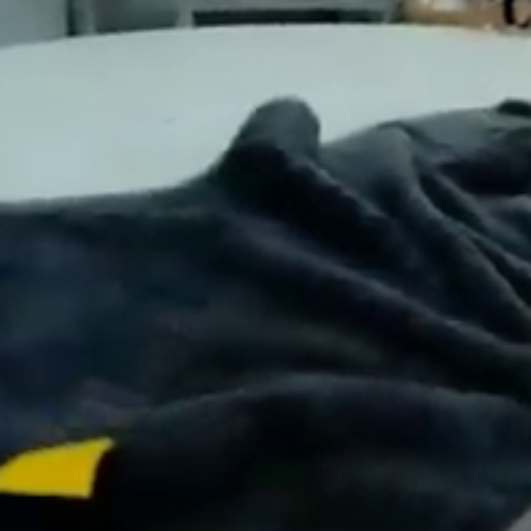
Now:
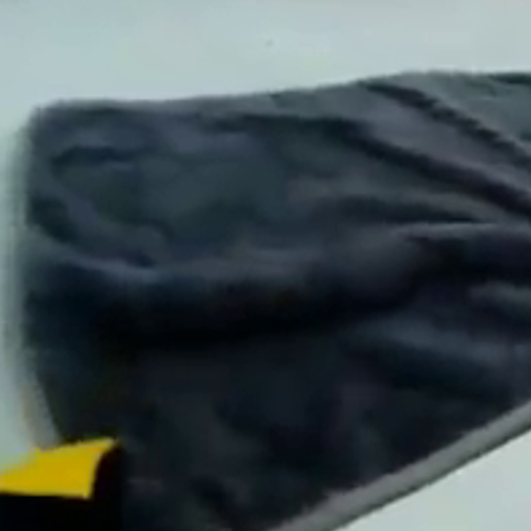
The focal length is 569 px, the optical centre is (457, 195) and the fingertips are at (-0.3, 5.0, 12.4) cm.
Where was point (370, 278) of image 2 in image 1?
[223, 451]
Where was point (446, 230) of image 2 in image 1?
[317, 384]
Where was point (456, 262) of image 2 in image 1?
[327, 431]
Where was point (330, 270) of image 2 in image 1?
[177, 438]
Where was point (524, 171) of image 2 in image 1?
[420, 283]
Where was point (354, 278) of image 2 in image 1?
[204, 450]
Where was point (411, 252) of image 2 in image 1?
[274, 415]
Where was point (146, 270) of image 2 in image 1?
out of view
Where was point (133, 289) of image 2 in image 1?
out of view
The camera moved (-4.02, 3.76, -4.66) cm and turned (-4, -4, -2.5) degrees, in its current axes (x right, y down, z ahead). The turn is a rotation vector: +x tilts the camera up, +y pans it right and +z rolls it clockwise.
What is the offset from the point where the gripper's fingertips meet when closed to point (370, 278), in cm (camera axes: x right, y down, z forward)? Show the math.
In image 1: (223, 451)
Lens distortion: too large to triangulate
Depth ≈ 21.6 cm
Right of the camera = (x − centre x) × depth ÷ focal length = (370 − 457) × 21.6 ÷ 569 = -3.3 cm
Down from the camera = (y − centre y) × depth ÷ focal length = (278 − 195) × 21.6 ÷ 569 = 3.2 cm
From the fingertips = (right, down, depth) − fingertips = (-3.3, 3.2, 21.6) − (-0.3, 5.0, 12.4) = (-3.0, -1.8, 9.2) cm
Is that point where the fingertips would close? no
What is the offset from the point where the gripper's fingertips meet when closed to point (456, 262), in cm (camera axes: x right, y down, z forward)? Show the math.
In image 1: (327, 431)
Lens distortion: too large to triangulate
Depth ≈ 23.4 cm
Right of the camera = (x − centre x) × depth ÷ focal length = (456 − 457) × 23.4 ÷ 569 = 0.0 cm
Down from the camera = (y − centre y) × depth ÷ focal length = (262 − 195) × 23.4 ÷ 569 = 2.8 cm
From the fingertips = (right, down, depth) − fingertips = (0.0, 2.8, 23.4) − (-0.3, 5.0, 12.4) = (0.3, -2.2, 11.0) cm
Is that point where the fingertips would close? no
